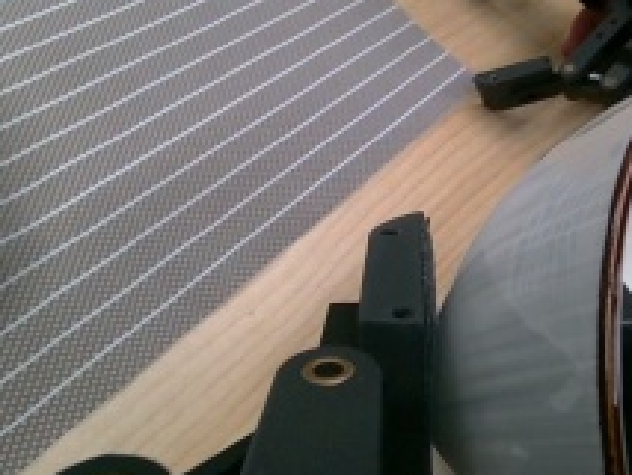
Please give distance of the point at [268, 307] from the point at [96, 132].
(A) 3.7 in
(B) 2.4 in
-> A
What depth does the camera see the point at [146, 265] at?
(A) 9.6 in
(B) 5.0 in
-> A
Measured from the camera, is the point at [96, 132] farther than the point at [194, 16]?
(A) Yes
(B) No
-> B
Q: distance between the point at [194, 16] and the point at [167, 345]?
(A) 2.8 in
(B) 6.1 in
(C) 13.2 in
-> B
